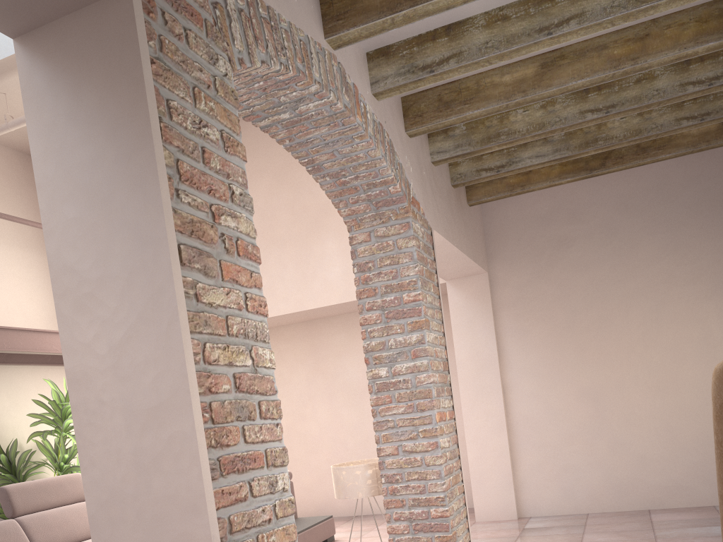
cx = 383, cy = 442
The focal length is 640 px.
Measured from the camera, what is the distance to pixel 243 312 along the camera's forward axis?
1.86 metres

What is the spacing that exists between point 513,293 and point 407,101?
241cm

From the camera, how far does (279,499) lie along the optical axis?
1.93 metres

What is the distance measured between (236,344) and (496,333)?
14.1 ft

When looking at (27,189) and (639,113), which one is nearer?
(639,113)

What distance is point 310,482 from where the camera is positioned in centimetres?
736

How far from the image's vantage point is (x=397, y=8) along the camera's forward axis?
8.28ft

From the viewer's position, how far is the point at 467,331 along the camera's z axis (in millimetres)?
5809

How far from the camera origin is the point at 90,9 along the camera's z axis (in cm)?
157

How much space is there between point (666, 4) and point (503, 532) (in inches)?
147

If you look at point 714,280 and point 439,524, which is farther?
point 714,280

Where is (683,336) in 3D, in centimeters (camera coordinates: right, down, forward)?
(248, -87, 528)

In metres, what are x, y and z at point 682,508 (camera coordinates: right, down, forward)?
(2.51, 0.56, 5.38)

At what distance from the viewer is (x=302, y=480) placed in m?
7.39

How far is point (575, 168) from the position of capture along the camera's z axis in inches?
191

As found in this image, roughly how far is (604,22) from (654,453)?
11.6 ft

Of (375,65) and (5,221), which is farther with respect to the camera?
(5,221)

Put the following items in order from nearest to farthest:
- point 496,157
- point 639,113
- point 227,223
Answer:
point 227,223, point 639,113, point 496,157

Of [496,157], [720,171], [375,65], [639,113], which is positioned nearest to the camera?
[375,65]

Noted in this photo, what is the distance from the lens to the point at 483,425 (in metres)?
5.84

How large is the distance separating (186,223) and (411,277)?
2.14 meters

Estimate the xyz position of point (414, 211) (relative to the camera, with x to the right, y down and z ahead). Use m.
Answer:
(0.18, -1.32, 3.65)

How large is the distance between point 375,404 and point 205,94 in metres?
2.18
